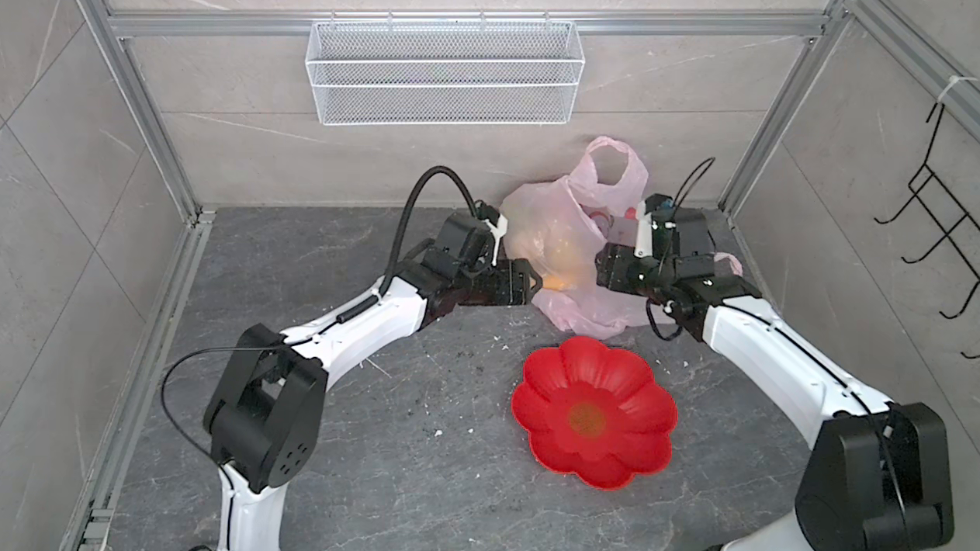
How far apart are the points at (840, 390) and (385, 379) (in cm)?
66.0
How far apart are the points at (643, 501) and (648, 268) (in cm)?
35.8
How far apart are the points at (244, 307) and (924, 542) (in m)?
0.982
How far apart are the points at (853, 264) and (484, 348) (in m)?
0.625
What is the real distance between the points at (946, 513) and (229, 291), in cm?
103.9
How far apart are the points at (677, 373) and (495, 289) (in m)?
0.412
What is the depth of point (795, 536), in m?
0.532
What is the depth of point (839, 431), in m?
0.445
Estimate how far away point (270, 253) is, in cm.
115.9
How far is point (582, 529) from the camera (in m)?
0.821
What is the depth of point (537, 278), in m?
0.856
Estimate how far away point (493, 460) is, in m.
0.885
